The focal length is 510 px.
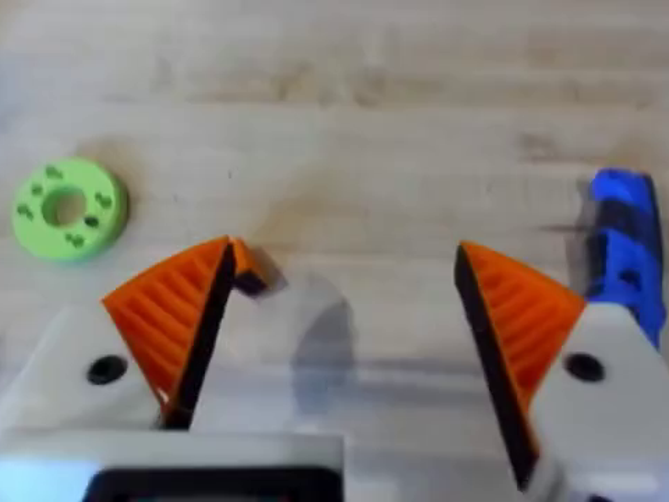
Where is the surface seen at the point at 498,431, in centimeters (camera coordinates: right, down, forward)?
(12.0, 13.2, 37.5)

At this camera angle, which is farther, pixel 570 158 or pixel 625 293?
pixel 570 158

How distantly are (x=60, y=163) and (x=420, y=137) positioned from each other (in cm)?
30.2

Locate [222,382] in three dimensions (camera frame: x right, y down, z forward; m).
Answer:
(-0.086, 0.101, 0.393)

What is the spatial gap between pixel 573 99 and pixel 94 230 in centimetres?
41.4

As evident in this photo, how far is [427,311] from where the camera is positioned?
39.8 centimetres

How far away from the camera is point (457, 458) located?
0.373 meters

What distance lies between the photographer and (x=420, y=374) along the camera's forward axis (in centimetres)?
38.8

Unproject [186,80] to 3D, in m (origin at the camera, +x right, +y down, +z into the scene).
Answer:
(-0.134, -0.154, 0.459)

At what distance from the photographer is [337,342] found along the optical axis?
1.299ft

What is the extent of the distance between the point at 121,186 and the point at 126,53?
0.440 feet

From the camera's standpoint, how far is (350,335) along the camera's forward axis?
1.301 feet

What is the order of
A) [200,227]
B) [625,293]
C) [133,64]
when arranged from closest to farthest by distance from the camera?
[625,293], [200,227], [133,64]

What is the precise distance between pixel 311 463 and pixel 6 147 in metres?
0.466

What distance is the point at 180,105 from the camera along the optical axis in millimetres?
452

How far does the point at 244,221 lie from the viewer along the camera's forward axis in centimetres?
42.3

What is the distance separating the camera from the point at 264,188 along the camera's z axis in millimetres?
429

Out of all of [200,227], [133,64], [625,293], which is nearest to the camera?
[625,293]

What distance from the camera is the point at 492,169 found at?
424 millimetres

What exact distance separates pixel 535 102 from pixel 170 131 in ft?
1.043

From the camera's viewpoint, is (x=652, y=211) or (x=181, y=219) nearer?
(x=652, y=211)

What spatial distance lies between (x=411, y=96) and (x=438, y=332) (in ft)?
0.670
